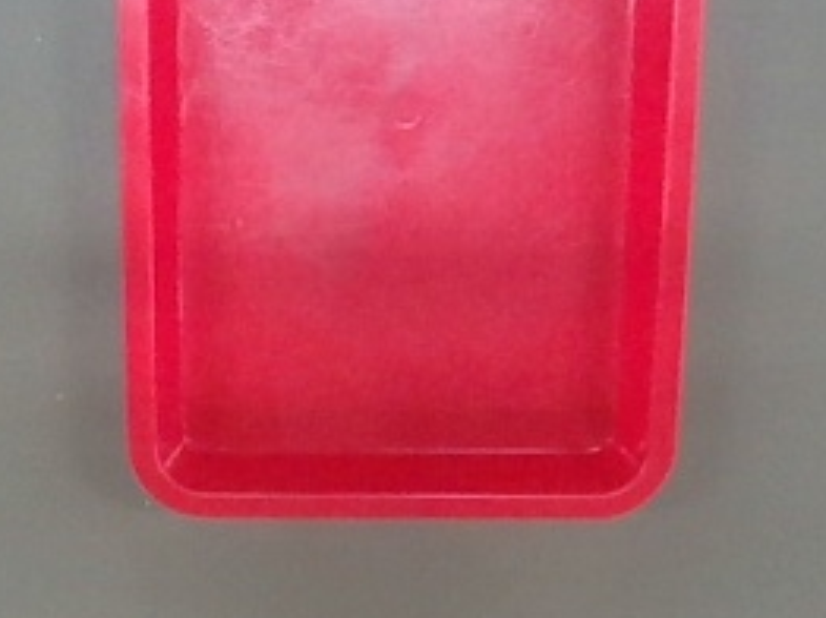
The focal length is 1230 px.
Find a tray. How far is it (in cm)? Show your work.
Pixel: (411, 23)
Edge pixels: (124, 160), (692, 160)
Size in pixels = 692 − 124 = 568 px
Actual size ≈ 26.3 cm
Distance = focal length × actual size ÷ size in pixels = 1230 × 26.3 ÷ 568 = 57.0 cm
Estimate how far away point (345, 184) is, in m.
0.591
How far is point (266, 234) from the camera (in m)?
0.596
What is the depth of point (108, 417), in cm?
61.3
